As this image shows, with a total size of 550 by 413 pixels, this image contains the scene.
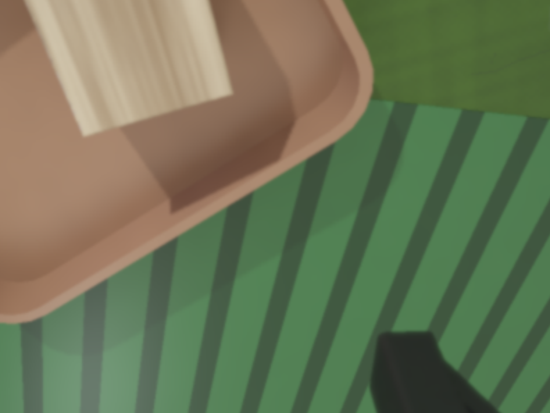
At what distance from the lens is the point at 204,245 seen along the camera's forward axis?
0.594 feet

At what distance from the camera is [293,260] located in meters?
0.19

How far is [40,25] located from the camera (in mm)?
110

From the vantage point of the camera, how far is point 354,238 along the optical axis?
190 millimetres

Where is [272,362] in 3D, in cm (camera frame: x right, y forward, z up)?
(-0.1, 21.4, -5.6)

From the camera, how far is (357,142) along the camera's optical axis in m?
0.17

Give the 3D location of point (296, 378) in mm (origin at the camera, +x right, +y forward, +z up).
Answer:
(8, 221, -64)

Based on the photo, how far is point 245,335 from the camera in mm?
205

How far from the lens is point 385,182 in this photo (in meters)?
0.18

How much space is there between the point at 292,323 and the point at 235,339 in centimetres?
2.0

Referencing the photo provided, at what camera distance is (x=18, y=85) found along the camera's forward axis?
14.2 centimetres
